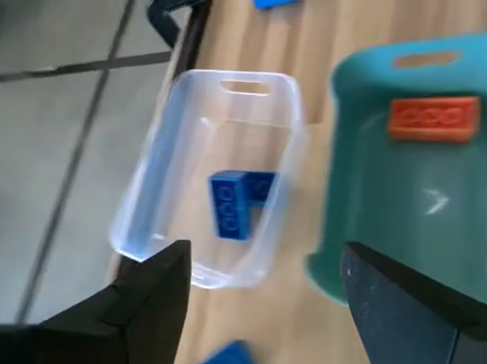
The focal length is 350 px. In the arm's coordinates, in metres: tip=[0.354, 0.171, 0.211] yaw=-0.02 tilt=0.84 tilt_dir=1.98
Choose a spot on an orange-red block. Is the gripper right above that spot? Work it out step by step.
Orange-red block: pixel (433, 117)
Spot straight below the gripper: (365, 311)
Offset right in the image ~ 0.080 m
Offset up in the image ~ 0.155 m
Image right, in the arm's axes = (cos(yaw), sin(yaw)) = (cos(-0.02), sin(-0.02)) = (1.000, -0.020)
Image up, in the arm's axes = (-sin(yaw), cos(yaw)) = (0.020, 1.000)
Move = offset right * image right + offset up * image up = 0.080 * (1.000, -0.020) + 0.155 * (0.020, 1.000) = (0.083, 0.153) m
Target = tip + move = (0.354, 0.171) + (0.083, 0.153) = (0.437, 0.324) m
Distance to move = sqrt(0.083**2 + 0.153**2) = 0.174 m
Lined up (within 0.02 m)? 0.174 >= 0.02, so no
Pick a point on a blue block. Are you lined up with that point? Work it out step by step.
Blue block: pixel (221, 362)
Spot straight below the gripper: (365, 311)
Offset right in the image ~ -0.127 m
Offset up in the image ~ -0.041 m
Image right, in the arm's axes = (cos(yaw), sin(yaw)) = (cos(-0.02), sin(-0.02)) = (1.000, -0.020)
Image up, in the arm's axes = (-sin(yaw), cos(yaw)) = (0.020, 1.000)
Move = offset right * image right + offset up * image up = -0.127 * (1.000, -0.020) + (-0.041) * (0.020, 1.000) = (-0.128, -0.038) m
Target = tip + move = (0.354, 0.171) + (-0.128, -0.038) = (0.226, 0.133) m
Distance to move = sqrt((-0.128)**2 + (-0.038)**2) = 0.134 m
Lined up (within 0.02 m)? 0.134 >= 0.02, so no
